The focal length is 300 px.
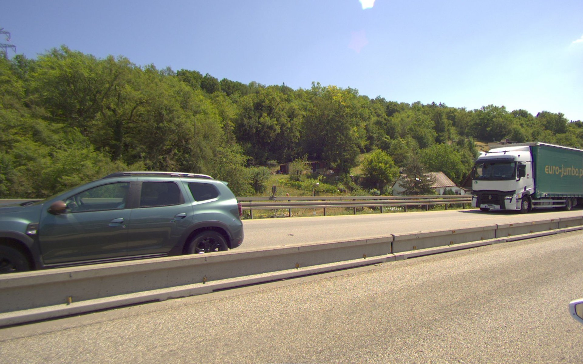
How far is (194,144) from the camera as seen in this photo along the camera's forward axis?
4687cm

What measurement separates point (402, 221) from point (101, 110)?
53265mm

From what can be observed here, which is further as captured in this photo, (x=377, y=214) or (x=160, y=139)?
(x=160, y=139)

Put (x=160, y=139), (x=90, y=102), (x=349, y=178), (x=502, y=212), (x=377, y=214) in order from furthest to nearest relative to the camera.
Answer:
(x=349, y=178)
(x=90, y=102)
(x=160, y=139)
(x=502, y=212)
(x=377, y=214)

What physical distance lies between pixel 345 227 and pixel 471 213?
9.13 metres

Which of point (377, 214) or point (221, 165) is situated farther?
point (221, 165)

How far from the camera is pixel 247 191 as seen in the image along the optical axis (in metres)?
5.66

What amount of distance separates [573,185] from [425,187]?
3099 cm

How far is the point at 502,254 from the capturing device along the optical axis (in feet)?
21.2

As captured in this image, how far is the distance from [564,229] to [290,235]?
31.3 feet

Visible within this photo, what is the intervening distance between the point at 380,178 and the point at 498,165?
55.4m

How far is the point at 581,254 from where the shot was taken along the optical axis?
21.1ft

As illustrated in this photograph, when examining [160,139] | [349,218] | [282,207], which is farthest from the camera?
[160,139]

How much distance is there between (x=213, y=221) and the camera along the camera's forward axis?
514 centimetres

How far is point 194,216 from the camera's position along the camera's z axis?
5.02 metres

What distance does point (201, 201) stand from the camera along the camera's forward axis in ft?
16.7

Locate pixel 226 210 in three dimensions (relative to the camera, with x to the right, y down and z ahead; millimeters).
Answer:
(-1195, 441, 5301)

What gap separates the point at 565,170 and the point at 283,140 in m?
63.0

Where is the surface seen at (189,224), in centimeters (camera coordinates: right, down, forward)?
(-174, 65, 497)

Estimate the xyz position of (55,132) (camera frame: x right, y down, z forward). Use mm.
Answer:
(-36000, -7550, 45166)

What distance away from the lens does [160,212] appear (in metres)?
4.79

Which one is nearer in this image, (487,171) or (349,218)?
(349,218)

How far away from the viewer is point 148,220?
4673 millimetres
